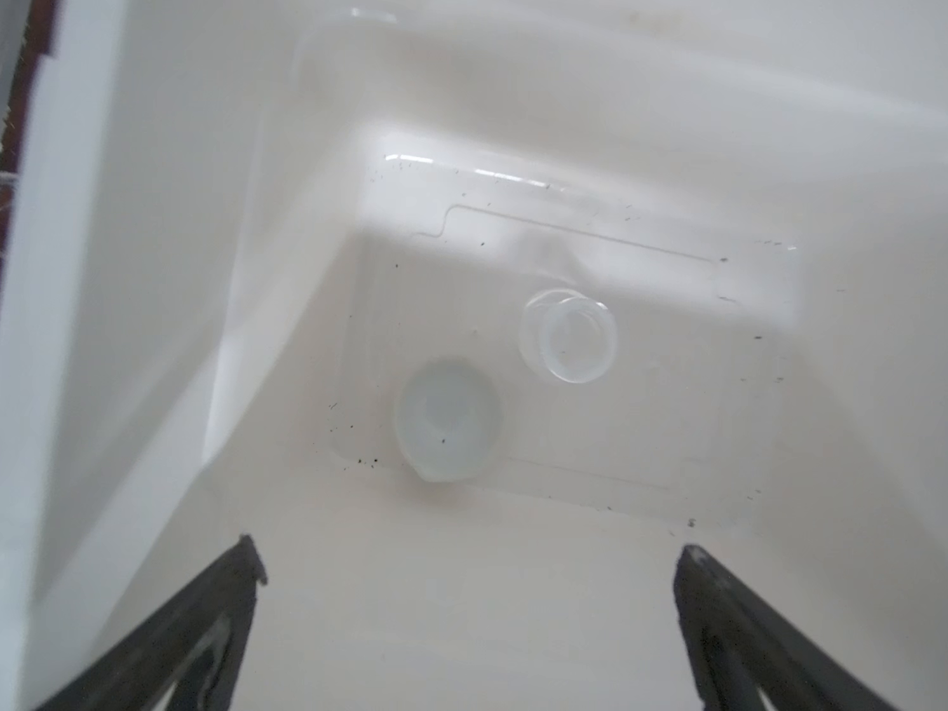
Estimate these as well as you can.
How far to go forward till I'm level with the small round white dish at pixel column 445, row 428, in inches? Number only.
5.8
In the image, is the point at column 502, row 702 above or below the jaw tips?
below
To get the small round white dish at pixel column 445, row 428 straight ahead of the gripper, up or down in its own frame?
down
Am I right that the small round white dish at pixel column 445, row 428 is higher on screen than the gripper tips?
yes
